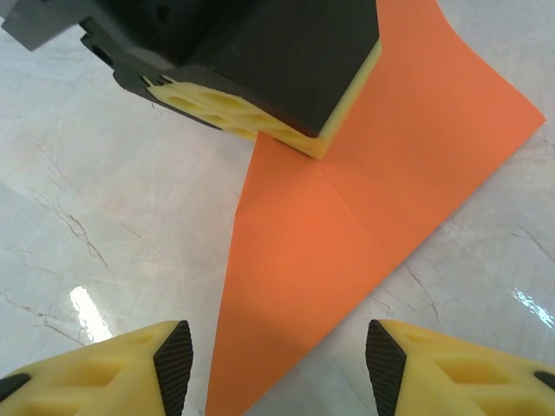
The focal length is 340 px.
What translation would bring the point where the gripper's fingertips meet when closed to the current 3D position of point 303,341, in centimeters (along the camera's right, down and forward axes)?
(1.0, 1.4, 3.3)

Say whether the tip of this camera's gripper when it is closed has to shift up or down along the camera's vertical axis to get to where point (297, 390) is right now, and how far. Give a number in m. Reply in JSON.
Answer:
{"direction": "down", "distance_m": 0.030}

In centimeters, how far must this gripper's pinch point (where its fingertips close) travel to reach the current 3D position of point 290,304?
3.5

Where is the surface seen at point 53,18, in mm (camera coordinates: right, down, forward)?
(-45, -39, 69)

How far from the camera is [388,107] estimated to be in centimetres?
15.6

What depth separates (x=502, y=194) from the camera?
5.69 inches

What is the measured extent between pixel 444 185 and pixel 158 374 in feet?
0.429

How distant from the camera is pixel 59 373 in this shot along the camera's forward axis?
64 mm

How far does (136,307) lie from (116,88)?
0.116 metres

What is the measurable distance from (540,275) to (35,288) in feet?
0.671

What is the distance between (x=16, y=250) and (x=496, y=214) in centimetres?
20.7

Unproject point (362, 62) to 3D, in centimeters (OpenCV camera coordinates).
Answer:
(2.4, -3.9, 9.0)

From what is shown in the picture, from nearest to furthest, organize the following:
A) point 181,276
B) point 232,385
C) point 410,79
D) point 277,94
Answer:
1. point 277,94
2. point 232,385
3. point 181,276
4. point 410,79

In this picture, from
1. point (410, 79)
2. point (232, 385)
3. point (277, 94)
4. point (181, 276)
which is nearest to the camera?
point (277, 94)

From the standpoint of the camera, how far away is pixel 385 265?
0.443 feet

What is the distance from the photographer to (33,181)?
162 millimetres

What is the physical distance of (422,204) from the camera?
0.468ft

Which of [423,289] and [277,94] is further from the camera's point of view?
[423,289]

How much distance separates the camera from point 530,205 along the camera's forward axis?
0.466ft

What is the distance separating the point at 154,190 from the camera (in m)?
0.156

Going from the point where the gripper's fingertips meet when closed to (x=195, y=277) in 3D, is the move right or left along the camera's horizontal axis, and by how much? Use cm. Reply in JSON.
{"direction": "left", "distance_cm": 3.3}

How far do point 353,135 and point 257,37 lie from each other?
0.306ft

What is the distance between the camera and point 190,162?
16.0cm

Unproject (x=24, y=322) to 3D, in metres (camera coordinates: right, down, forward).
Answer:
(-0.101, 0.046, 0.137)

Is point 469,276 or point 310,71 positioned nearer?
point 310,71

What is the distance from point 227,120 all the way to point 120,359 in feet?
0.233

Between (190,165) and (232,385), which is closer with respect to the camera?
(232,385)
